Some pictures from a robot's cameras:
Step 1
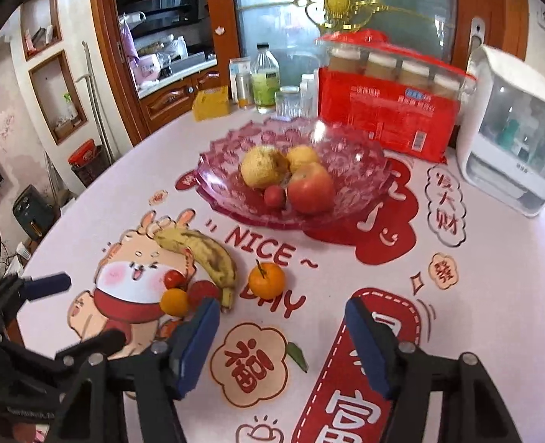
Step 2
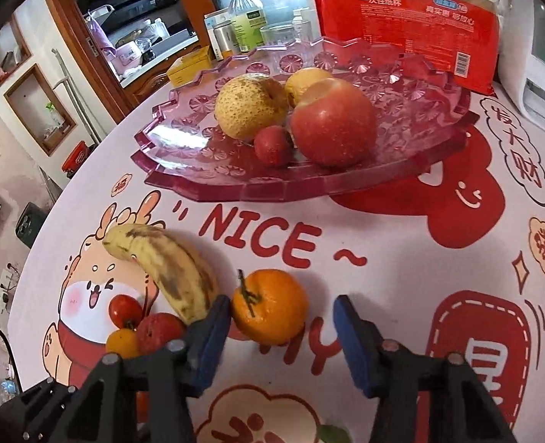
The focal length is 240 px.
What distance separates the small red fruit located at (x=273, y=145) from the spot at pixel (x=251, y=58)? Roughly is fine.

164 mm.

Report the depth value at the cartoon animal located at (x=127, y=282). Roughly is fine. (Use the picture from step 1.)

269 mm.

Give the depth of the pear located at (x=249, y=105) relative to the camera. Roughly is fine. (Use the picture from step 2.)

170 mm.

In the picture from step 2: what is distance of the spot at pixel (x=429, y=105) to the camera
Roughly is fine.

138 mm.

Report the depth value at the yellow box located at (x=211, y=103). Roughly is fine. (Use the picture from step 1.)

567 mm.

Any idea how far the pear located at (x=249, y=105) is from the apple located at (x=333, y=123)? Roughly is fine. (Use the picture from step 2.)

74 mm.

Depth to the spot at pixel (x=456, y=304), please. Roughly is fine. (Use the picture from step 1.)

206 mm.

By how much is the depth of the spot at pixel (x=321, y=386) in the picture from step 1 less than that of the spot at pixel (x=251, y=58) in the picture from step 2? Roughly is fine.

62 mm.

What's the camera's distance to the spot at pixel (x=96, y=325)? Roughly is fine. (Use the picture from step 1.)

224 mm.

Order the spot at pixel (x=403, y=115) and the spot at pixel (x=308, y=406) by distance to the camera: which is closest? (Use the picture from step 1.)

The spot at pixel (x=308, y=406).

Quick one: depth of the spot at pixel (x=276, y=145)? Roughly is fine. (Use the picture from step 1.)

398 mm.

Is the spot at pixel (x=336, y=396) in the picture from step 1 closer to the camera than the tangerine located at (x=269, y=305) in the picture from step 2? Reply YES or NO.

NO.

